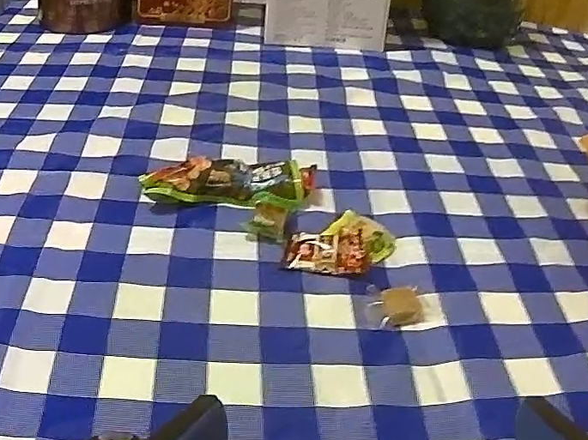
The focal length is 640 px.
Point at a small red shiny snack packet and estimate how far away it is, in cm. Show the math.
Location: (340, 256)
Edges: (284, 253), (366, 253)
Span in the image = 366 - 284 = 82 px
Physical span: about 5.0 cm
Distance from the camera = focal length * physical span / span in the image = 640 * 5.0 / 82 = 39.0 cm
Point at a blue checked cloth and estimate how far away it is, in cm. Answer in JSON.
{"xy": [2, 291], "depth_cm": 32.2}
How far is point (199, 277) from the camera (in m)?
0.36
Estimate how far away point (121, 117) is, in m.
0.49
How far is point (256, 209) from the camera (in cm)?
40.6
